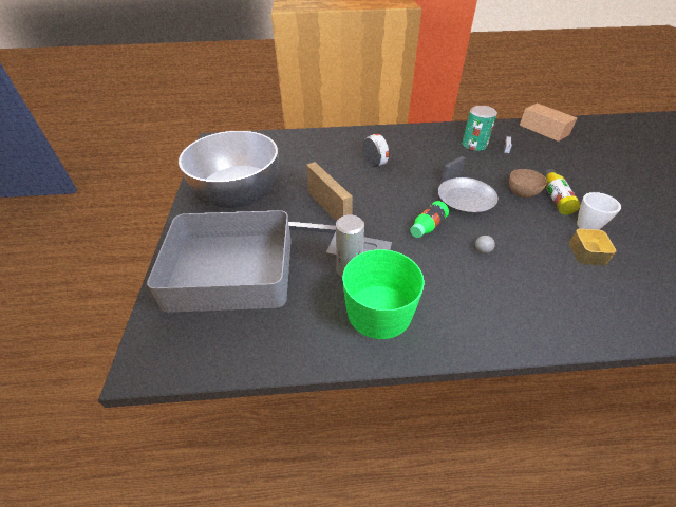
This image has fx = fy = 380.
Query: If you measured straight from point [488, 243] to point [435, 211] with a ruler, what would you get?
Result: 13.5 centimetres
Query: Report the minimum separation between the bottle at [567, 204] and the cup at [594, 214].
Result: 1.1 centimetres
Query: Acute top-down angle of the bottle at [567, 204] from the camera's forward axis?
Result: 4 deg
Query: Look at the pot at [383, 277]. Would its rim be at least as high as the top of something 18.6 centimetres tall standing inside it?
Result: Nope
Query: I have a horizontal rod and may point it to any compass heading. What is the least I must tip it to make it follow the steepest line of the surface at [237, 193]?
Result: 77 deg
